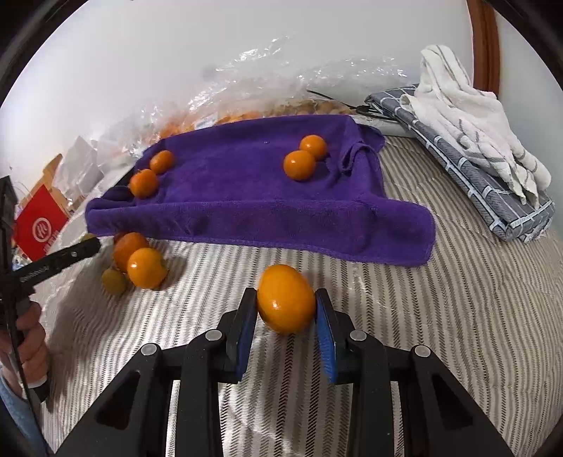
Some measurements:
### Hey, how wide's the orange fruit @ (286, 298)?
About 3.0 centimeters.

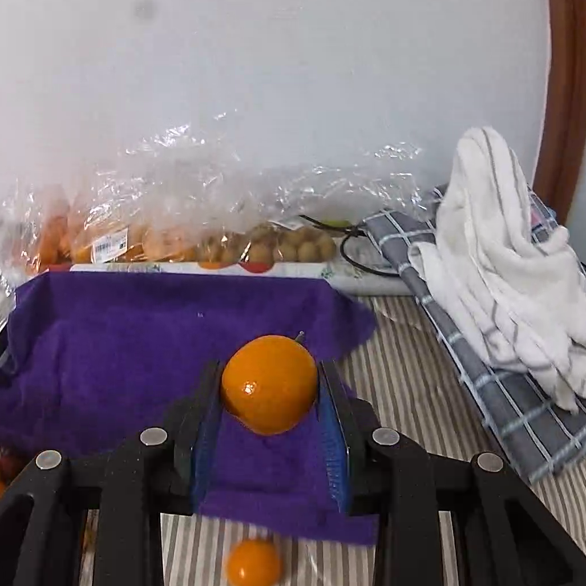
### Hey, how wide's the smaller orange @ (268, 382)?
About 3.0 centimeters.

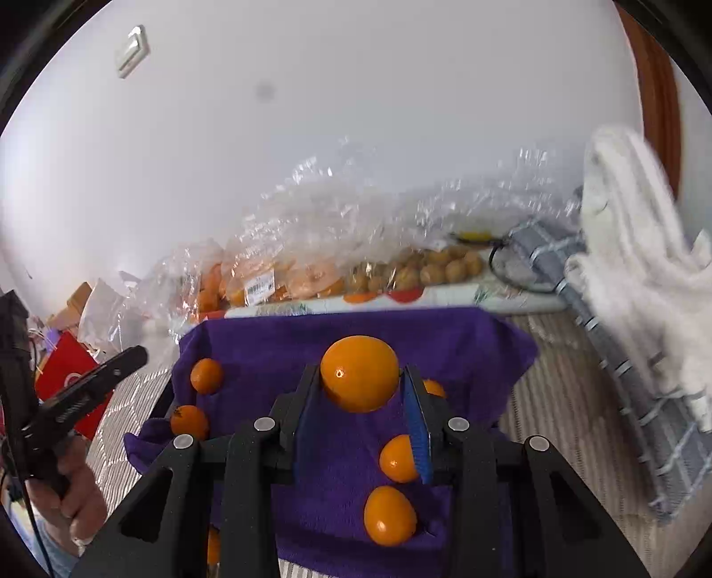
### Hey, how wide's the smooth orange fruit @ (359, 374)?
About 3.3 centimeters.

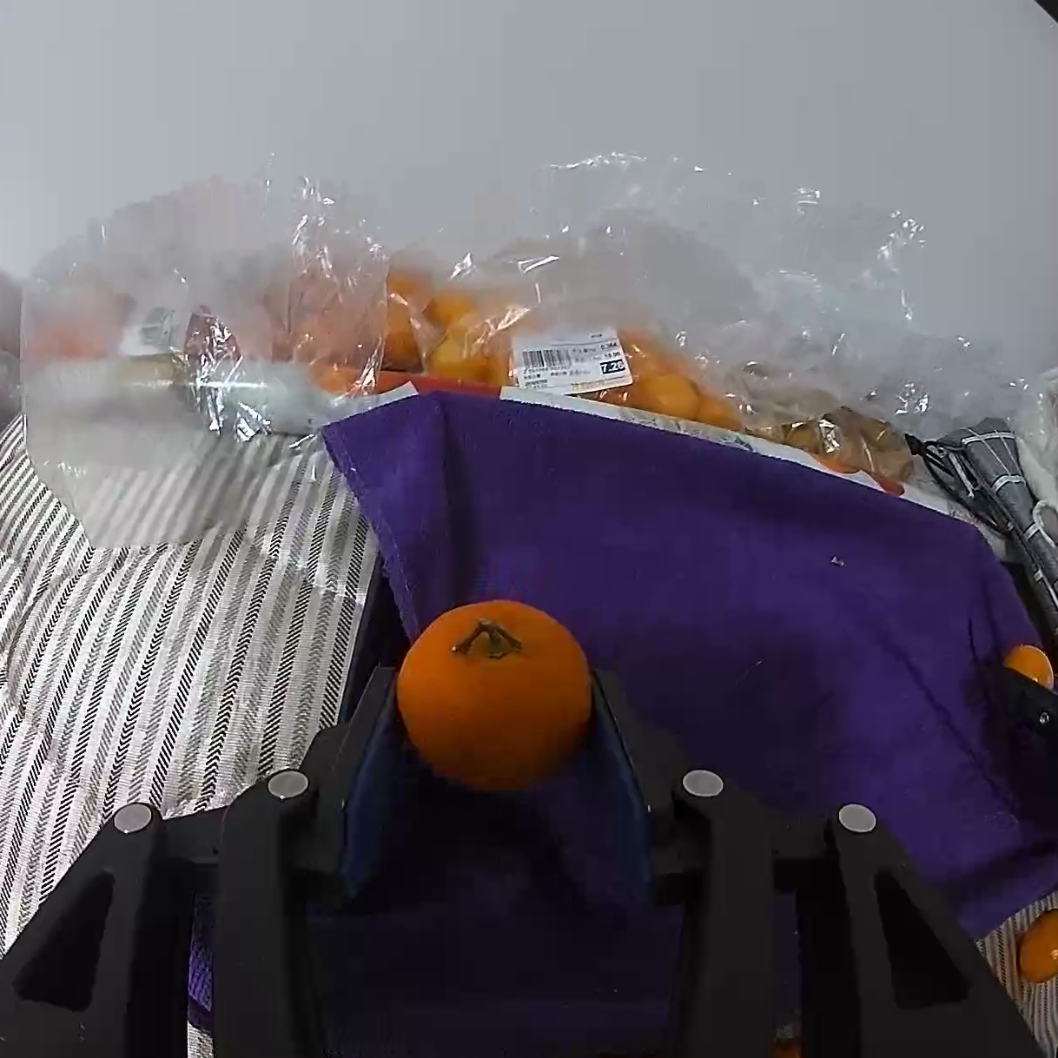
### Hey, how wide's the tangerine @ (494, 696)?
About 3.9 centimeters.

